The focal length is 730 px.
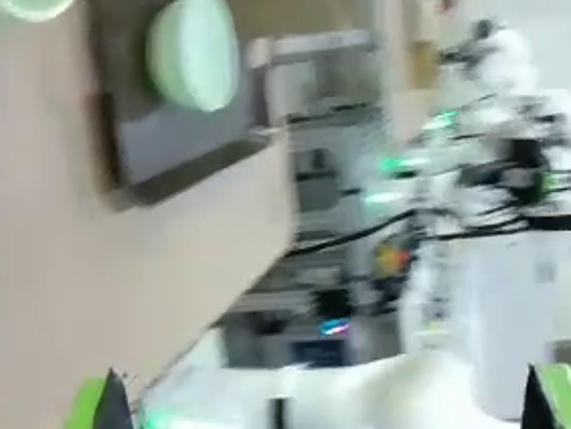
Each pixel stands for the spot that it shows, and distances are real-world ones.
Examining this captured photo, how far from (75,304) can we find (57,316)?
0.028 m

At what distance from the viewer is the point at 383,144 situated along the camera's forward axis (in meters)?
2.636

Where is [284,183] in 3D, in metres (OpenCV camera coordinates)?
(-0.002, -0.045, 1.058)

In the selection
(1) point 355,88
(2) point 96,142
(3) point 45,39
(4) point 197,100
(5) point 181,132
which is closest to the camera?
(3) point 45,39

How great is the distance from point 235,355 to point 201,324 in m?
2.290

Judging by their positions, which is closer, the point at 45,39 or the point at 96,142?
the point at 45,39

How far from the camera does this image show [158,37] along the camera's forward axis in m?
0.648

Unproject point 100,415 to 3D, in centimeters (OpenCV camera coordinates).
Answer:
(-3.4, 3.6, 12.6)

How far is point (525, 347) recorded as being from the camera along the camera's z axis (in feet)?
8.380

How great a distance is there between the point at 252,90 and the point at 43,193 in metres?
0.451

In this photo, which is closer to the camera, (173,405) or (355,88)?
(173,405)

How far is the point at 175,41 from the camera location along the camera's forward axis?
632 millimetres

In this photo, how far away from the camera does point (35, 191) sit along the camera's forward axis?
1.701 feet

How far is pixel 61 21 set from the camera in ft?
1.809

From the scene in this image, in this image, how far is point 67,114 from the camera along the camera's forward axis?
1.835ft

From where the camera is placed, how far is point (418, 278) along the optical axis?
8.587ft

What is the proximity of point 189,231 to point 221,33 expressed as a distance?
0.670ft

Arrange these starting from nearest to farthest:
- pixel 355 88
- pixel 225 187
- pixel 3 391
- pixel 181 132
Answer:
1. pixel 3 391
2. pixel 181 132
3. pixel 225 187
4. pixel 355 88

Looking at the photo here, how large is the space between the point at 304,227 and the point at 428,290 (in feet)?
1.707

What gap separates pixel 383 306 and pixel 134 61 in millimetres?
2134

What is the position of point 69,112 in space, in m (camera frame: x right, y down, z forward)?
(-0.172, -0.079, 0.563)

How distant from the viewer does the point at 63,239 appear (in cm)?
55.0
